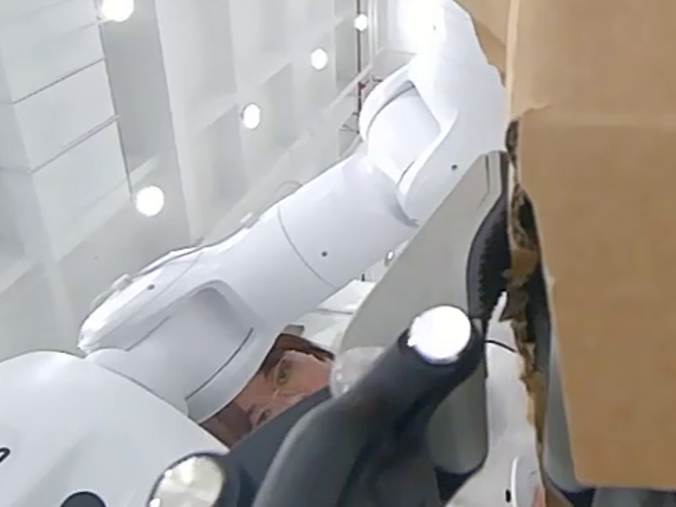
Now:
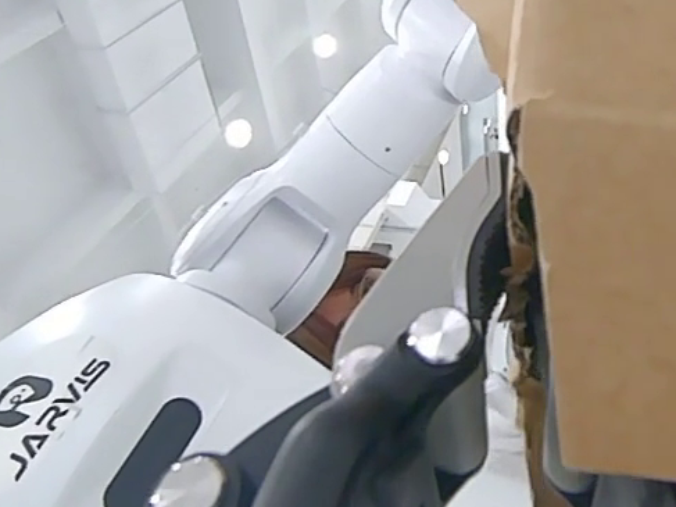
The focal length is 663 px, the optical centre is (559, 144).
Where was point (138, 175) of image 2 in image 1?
[33, 240]
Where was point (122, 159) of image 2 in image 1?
[18, 222]
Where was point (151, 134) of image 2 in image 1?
[54, 197]
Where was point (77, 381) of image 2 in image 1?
out of view
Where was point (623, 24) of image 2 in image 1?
moved
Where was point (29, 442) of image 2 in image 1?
out of view
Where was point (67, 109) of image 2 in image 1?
out of view
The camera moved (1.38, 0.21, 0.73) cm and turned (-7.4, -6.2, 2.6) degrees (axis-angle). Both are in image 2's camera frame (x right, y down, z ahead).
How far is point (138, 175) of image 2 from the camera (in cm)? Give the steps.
Match in image 1: (33, 240)
Lens distortion: too large to triangulate
Depth ≈ 433.9 cm
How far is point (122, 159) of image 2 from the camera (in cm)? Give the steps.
Match in image 1: (18, 222)
Lens distortion: too large to triangulate
Depth ≈ 433.8 cm
